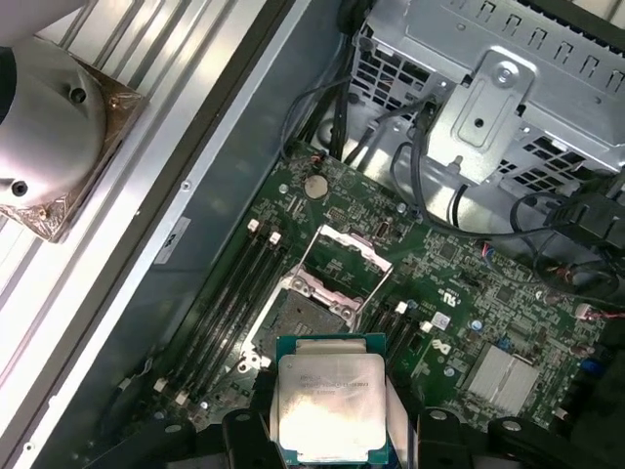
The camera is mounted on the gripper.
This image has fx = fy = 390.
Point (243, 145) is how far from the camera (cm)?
23.0
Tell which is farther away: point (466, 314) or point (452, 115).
point (466, 314)
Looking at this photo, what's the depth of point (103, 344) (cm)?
17.7
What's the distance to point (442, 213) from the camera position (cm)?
34.0
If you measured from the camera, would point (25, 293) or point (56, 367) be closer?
point (56, 367)
